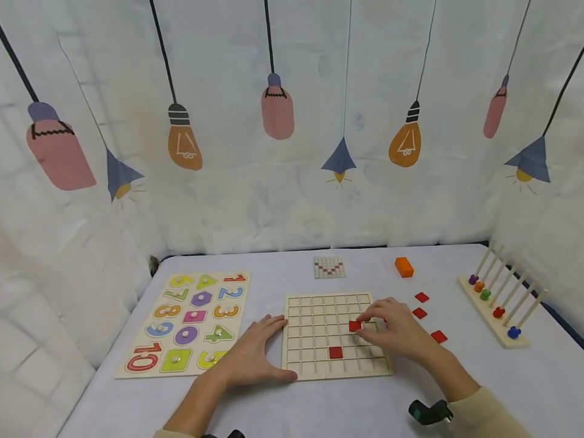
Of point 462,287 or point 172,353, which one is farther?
point 462,287

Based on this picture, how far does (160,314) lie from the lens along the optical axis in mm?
703

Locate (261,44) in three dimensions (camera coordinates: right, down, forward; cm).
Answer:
(-6.2, -39.6, 58.4)

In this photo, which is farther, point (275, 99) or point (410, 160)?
point (410, 160)

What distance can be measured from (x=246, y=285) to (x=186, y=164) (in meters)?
0.381

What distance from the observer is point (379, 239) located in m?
0.882

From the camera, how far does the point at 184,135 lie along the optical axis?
0.685 metres

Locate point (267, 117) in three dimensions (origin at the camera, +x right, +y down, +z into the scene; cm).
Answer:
(-5.6, -26.5, 67.1)

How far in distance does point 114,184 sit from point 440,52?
0.767 m

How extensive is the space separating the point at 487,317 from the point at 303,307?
0.429 m

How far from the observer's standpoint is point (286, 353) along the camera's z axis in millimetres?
593

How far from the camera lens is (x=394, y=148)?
0.694 m

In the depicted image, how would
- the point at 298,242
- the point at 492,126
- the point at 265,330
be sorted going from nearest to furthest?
the point at 265,330
the point at 492,126
the point at 298,242

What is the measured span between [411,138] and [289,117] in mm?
306

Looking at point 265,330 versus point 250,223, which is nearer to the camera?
point 265,330

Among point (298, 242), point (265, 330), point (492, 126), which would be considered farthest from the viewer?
point (298, 242)

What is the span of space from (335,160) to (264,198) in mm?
233

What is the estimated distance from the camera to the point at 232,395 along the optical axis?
0.522 m

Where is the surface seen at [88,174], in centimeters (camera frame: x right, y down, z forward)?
(-34.8, -8.5, 51.7)

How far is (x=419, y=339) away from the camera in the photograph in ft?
1.593

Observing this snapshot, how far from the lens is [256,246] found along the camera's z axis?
0.892 m

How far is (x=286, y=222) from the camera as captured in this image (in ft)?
2.799

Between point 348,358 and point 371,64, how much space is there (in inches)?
26.87
